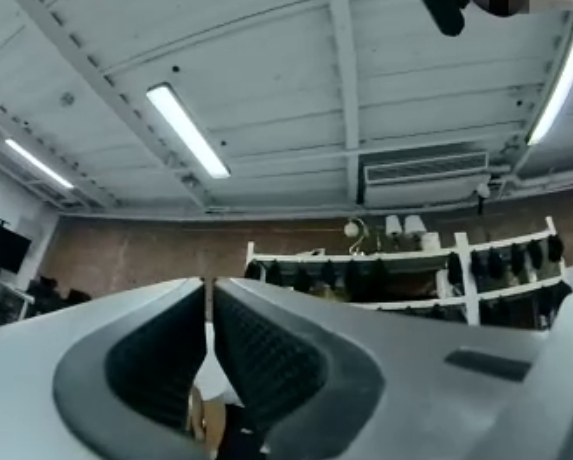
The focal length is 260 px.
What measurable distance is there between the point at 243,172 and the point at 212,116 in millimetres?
1002

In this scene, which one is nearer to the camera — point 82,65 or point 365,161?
point 82,65

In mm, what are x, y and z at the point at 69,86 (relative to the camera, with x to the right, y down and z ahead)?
(-2101, -1324, 1732)

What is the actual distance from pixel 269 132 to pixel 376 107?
3.342 feet

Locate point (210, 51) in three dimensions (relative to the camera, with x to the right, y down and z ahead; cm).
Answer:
(-50.5, -129.7, 158.2)

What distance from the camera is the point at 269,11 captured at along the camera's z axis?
4.367 ft

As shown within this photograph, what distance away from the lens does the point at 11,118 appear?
2.033 metres

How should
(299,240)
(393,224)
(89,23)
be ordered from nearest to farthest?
(89,23)
(393,224)
(299,240)

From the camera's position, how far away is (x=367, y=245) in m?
2.921

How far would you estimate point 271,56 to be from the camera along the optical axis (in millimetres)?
1673

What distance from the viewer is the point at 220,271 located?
348.2 cm

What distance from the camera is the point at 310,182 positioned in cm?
340.8

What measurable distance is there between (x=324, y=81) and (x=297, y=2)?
2.293ft

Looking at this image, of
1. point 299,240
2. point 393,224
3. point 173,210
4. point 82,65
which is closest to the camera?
point 82,65

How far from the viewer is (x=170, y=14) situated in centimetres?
125.8

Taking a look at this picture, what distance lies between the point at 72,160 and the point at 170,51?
2.812 meters

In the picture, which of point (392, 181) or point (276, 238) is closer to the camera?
point (392, 181)

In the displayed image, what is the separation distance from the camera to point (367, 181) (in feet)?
9.137

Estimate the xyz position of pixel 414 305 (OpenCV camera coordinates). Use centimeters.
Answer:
(109.0, 66.0, 233.5)

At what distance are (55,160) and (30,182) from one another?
95.2 centimetres

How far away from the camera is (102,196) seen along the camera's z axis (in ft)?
12.696

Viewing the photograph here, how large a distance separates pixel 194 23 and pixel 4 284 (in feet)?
16.682

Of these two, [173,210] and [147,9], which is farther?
[173,210]
